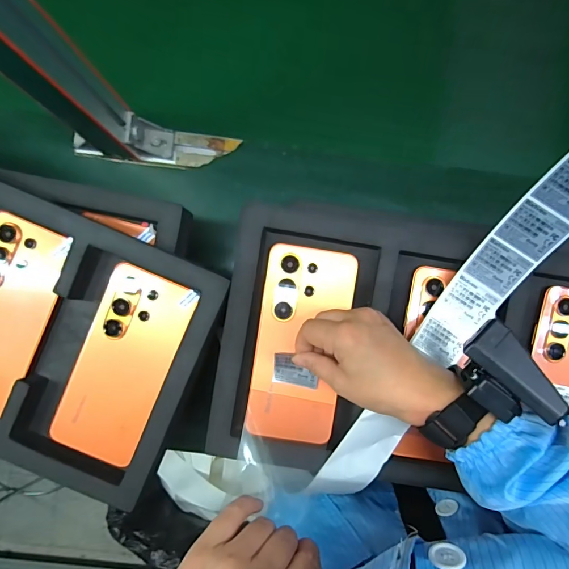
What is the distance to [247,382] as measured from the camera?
13.59 inches

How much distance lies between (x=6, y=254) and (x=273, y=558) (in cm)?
33.5

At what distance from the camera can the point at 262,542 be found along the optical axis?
228mm

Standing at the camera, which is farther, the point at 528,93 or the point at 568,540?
the point at 528,93

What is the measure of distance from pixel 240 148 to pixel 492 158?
0.31 meters

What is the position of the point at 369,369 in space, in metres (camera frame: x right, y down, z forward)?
(0.061, 0.060, 0.268)

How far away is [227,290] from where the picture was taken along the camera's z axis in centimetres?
34.4

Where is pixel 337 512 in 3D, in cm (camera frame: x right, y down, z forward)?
(5.0, 21.1, 34.1)

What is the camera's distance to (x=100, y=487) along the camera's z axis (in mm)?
341

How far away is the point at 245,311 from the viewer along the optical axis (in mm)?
342

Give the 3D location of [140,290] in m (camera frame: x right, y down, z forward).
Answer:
(-0.122, 0.007, 0.360)

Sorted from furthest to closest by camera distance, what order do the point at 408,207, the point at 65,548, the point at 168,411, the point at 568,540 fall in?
the point at 65,548 → the point at 408,207 → the point at 168,411 → the point at 568,540

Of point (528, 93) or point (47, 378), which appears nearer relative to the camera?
point (47, 378)

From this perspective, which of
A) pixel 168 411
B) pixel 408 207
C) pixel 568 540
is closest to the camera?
pixel 568 540

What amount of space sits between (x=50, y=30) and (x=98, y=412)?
1.043 ft

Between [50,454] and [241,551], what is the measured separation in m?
0.22

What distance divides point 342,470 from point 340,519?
0.169 feet

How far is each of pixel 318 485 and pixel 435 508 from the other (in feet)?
0.34

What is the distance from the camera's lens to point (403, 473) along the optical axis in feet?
1.13

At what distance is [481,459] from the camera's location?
0.23 m

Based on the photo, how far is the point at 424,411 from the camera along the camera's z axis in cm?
25.4

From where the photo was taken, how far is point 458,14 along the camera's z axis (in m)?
0.50

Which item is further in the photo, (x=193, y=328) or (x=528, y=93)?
(x=528, y=93)
